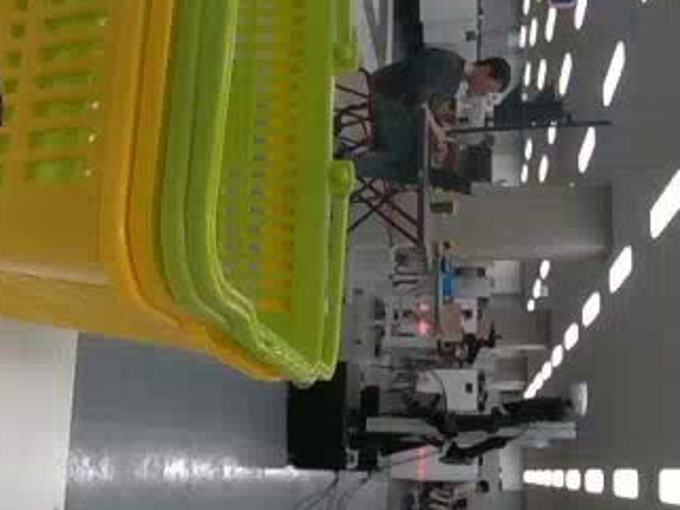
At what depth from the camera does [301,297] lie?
0.521 meters

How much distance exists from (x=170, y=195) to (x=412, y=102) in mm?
4709

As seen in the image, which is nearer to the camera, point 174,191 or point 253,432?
point 174,191

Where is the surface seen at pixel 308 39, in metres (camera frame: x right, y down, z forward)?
(-0.021, -0.143, 0.568)

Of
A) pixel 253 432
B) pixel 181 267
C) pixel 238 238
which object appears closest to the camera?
pixel 181 267

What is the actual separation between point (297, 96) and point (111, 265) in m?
0.299

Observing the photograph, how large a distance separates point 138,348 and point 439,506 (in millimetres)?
6145

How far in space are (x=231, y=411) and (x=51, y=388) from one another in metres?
2.967

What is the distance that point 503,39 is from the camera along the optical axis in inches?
388.86

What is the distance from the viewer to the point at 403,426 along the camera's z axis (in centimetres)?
451.8

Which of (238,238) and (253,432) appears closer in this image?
(238,238)

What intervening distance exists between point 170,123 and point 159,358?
8.204 feet

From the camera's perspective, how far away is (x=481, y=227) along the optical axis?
303.43 inches

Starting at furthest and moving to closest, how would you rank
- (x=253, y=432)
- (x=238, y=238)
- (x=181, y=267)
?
(x=253, y=432) → (x=238, y=238) → (x=181, y=267)

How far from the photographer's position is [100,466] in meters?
2.252

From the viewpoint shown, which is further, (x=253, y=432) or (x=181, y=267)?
(x=253, y=432)

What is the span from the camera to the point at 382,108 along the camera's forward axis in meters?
4.957

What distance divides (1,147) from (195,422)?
283.1 centimetres

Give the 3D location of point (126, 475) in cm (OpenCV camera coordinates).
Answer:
(-63.5, 65.6, 242.6)

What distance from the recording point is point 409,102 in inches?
192.70

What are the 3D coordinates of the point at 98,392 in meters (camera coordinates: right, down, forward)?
(-0.664, 0.381, 2.268)

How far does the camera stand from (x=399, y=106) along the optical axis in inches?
192.40

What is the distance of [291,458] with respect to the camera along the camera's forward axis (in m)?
4.430
